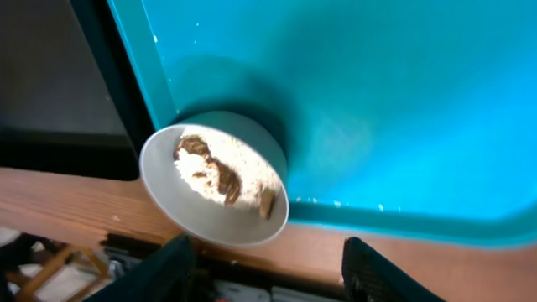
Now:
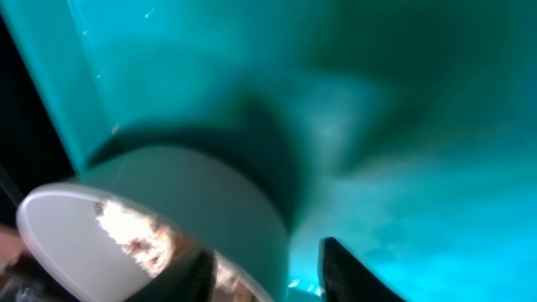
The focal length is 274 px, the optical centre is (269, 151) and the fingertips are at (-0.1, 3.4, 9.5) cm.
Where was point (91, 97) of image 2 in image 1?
[168, 92]
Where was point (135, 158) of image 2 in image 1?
[196, 117]
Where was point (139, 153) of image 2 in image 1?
[197, 118]
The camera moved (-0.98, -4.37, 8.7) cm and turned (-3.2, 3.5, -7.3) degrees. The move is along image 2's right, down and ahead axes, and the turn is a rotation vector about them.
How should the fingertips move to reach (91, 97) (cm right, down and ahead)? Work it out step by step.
Same point in image 1: (168, 92)
Lens distortion: small
Without the rotation = (168, 92) rotated by (3.2, -3.5, 7.3) degrees = (157, 60)
Disparity in x = 157 − 91 = 66 px
Pixels from centre = 157 − 269 = -112 px
Depth = (focal length × move right − pixels from centre × move ahead) / disparity = (274 × (-0.98) − (-112) × 8.7) / 66 = (-268.52 − (-974.4)) / 66 = 705.88 / 66 = 10.7 cm
Right of the camera = (x − centre x) × depth / focal length = (91 − 269) × 10.7 / 274 = -7.0 cm
Down from the camera = (y − centre y) × depth / focal length = (97 − 151) × 10.7 / 274 = -2.1 cm
From the fingertips = (right, down, depth) − fingertips = (-7.0, -2.1, 10.7) − (-0.1, 3.4, 9.5) = (-6.9, -5.5, 1.2) cm
If I closed now, would that point be between the fingertips? no
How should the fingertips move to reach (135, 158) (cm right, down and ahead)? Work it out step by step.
Same point in image 1: (196, 117)
Lens distortion: small
Without the rotation = (196, 117) rotated by (3.2, -3.5, 7.3) degrees = (183, 90)
Disparity in y = 90 − 158 = -68 px
Pixels from centre = 90 − 151 = -61 px
Depth = (focal length × move down − pixels from centre × move ahead) / disparity = (274 × (-4.37) − (-61) × 8.7) / (-68) = (-1197.38 − (-530.7)) / (-68) = -666.68 / (-68) = 9.8 cm
Right of the camera = (x − centre x) × depth / focal length = (135 − 269) × 9.8 / 274 = -4.8 cm
Down from the camera = (y − centre y) × depth / focal length = (158 − 151) × 9.8 / 274 = 0.3 cm
From the fingertips = (right, down, depth) − fingertips = (-4.8, 0.3, 9.8) − (-0.1, 3.4, 9.5) = (-4.7, -3.1, 0.3) cm
If I closed now, would that point be between the fingertips? no
